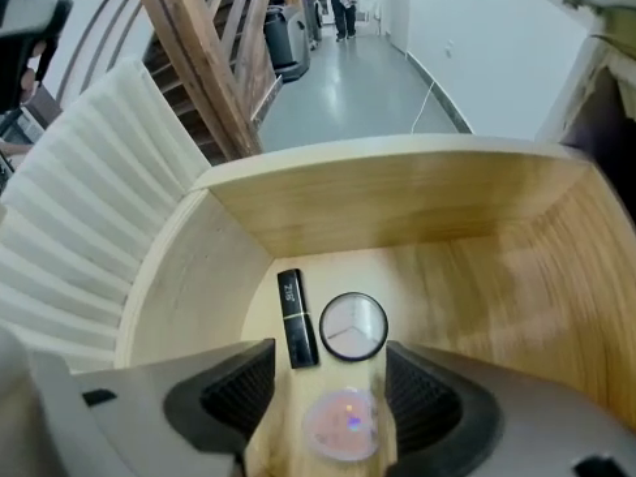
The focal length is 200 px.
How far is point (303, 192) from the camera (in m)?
0.11
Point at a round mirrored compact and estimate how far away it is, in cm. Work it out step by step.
Position in the image: (352, 325)
Edge pixels: (353, 292), (353, 361)
Apparent size = 361 - 292 = 69 px
Real size ≈ 5.2 cm
Depth = focal length · real size / apparent size = 200 · 5.2 / 69 = 15.1 cm
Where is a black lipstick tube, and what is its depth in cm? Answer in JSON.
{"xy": [292, 317], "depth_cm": 14.6}
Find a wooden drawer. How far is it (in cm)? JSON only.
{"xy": [432, 200], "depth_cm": 11.7}
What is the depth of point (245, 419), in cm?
6.1
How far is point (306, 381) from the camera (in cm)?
13.5
